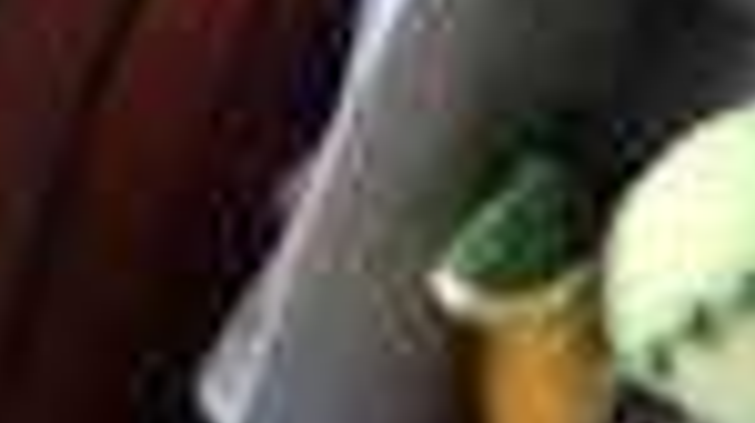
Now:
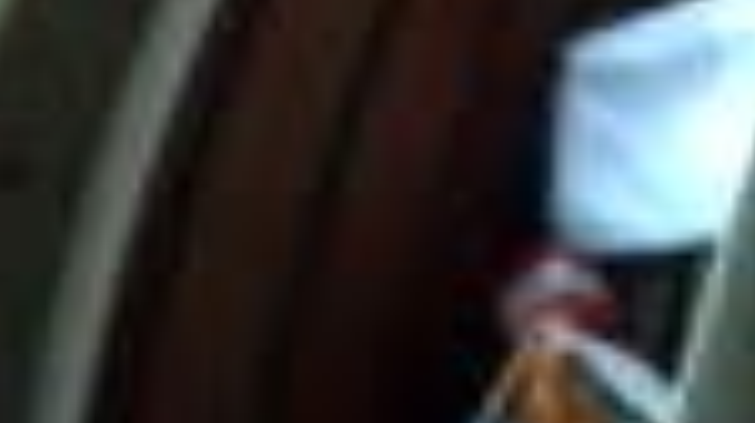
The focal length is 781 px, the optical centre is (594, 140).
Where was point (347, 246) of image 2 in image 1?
[127, 116]
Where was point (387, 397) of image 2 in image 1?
[160, 279]
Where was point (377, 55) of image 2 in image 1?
out of view
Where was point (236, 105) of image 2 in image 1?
out of view
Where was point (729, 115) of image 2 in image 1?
hidden
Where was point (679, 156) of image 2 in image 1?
hidden
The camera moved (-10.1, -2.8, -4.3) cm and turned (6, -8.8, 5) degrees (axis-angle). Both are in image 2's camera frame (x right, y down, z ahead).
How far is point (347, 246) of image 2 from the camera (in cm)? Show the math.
Match in image 1: (127, 116)
Lens distortion: too large to triangulate
Estimated depth ≈ 92.8 cm
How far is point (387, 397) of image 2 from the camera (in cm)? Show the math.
Match in image 1: (160, 279)
Lens distortion: too large to triangulate
Estimated depth ≈ 92.1 cm
